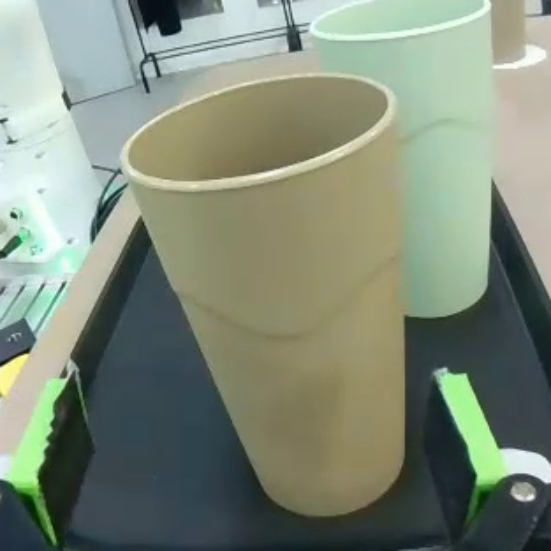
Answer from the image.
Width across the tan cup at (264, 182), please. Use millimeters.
69mm.
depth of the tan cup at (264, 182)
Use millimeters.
158mm.
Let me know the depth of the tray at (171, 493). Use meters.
0.262m.
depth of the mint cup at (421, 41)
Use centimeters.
24.9cm.
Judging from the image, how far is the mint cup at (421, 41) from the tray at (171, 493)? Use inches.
8.7in.
